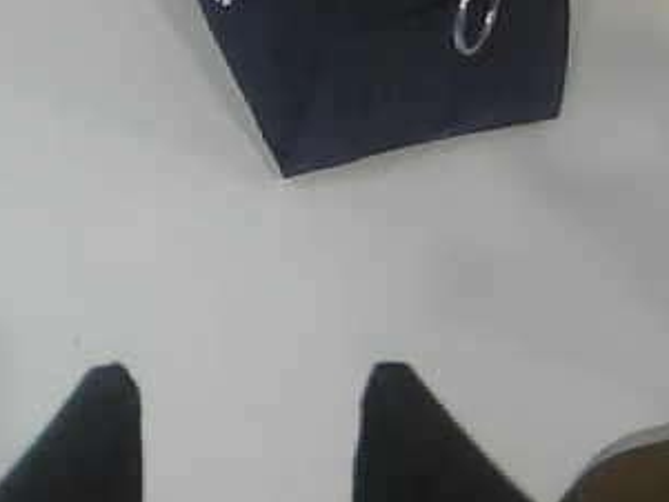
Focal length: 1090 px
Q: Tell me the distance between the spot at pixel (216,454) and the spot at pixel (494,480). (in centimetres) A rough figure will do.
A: 28 centimetres
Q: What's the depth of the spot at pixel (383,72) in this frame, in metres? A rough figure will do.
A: 0.38 metres
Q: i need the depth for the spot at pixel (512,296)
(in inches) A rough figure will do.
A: 16 inches
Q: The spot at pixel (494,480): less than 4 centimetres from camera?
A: nope
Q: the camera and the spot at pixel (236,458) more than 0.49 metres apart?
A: nope
